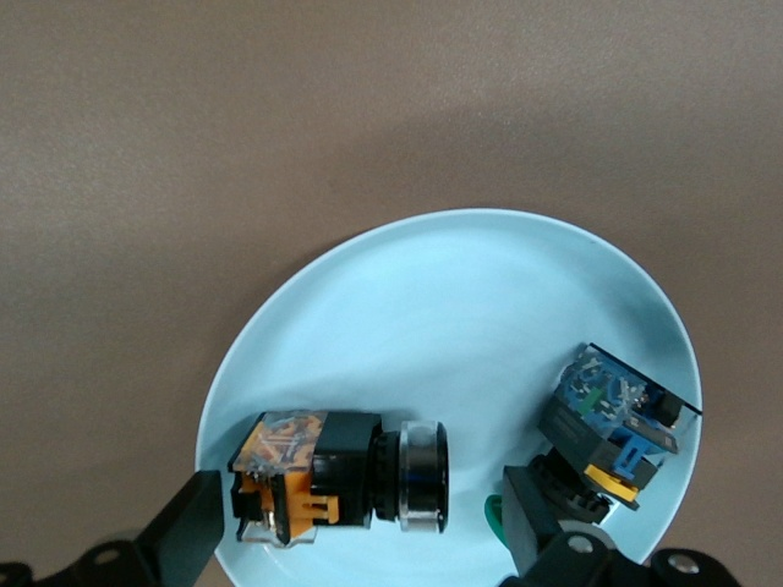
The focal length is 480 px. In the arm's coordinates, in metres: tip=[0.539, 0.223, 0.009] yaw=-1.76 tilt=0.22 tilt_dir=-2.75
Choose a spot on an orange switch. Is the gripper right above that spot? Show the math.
Orange switch: pixel (337, 477)
Where the gripper would land: (365, 477)
Offset right in the image: about -0.009 m
Offset up in the image: about 0.011 m
Image right, in the arm's axes = (cos(yaw), sin(yaw)) = (cos(-1.76), sin(-1.76)) = (-0.188, -0.982)
Image up, in the arm's axes = (-sin(yaw), cos(yaw)) = (0.982, -0.188)
Move = offset right * image right + offset up * image up = -0.009 * (-0.188, -0.982) + 0.011 * (0.982, -0.188) = (0.012, 0.007) m
Goal = tip + move = (0.539, 0.223) + (0.012, 0.007) = (0.551, 0.230) m
Distance to move = sqrt(0.012^2 + 0.007^2) = 0.014 m
Lined up (within 0.02 m)? 0.014 < 0.02, so yes
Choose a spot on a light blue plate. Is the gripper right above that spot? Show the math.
Light blue plate: pixel (453, 306)
Where the gripper would land: (365, 477)
Offset right in the image: about 0.037 m
Offset up in the image: about 0.053 m
Image right, in the arm's axes = (cos(yaw), sin(yaw)) = (cos(-1.76), sin(-1.76)) = (-0.188, -0.982)
Image up, in the arm's axes = (-sin(yaw), cos(yaw)) = (0.982, -0.188)
Move = offset right * image right + offset up * image up = 0.037 * (-0.188, -0.982) + 0.053 * (0.982, -0.188) = (0.045, -0.046) m
Goal = tip + move = (0.539, 0.223) + (0.045, -0.046) = (0.584, 0.177) m
Distance to move = sqrt(0.045^2 + (-0.046)^2) = 0.064 m
Lined up (within 0.02 m)? 0.064 >= 0.02, so no
